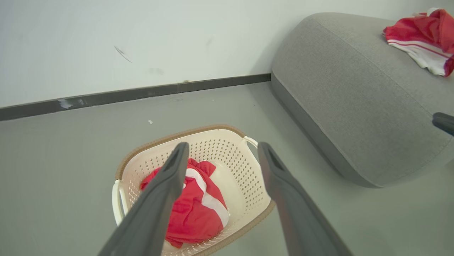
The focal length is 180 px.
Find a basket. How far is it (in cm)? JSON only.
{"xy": [178, 137], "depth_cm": 37.9}
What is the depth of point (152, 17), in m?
0.434
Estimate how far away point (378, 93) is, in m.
0.403
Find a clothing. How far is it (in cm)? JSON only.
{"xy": [198, 209], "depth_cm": 39.5}
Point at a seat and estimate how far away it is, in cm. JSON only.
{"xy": [348, 88], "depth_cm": 45.4}
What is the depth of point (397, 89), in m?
0.380
